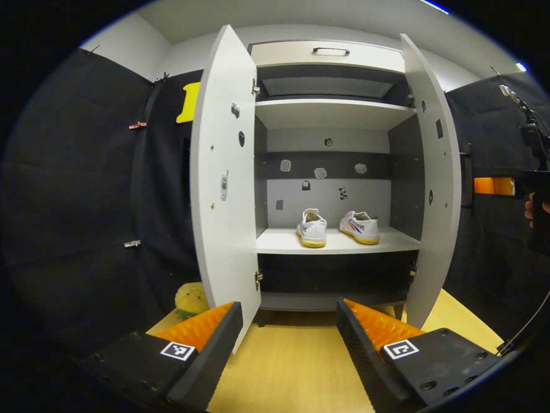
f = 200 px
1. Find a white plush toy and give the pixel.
No white plush toy in this image
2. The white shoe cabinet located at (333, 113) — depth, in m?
Approx. 0.551 meters
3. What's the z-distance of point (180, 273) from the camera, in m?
Approx. 0.900 meters
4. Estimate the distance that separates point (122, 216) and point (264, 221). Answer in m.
Approx. 0.718 meters
